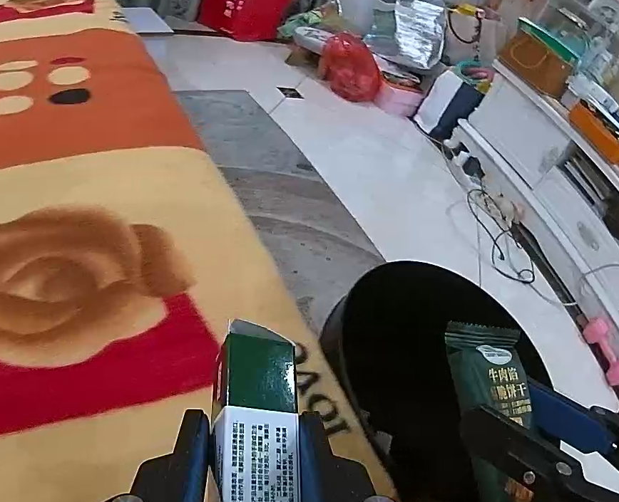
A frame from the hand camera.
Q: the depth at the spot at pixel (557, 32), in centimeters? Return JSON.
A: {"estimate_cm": 148.0}
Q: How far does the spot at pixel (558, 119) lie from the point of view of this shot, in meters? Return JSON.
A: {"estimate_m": 1.342}
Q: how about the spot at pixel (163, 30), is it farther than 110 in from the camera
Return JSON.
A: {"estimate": false}
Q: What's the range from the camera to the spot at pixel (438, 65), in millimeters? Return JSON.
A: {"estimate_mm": 1852}
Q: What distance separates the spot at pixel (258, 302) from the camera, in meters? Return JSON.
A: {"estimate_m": 0.237}
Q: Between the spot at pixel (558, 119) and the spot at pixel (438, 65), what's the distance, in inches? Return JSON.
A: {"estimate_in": 27.3}
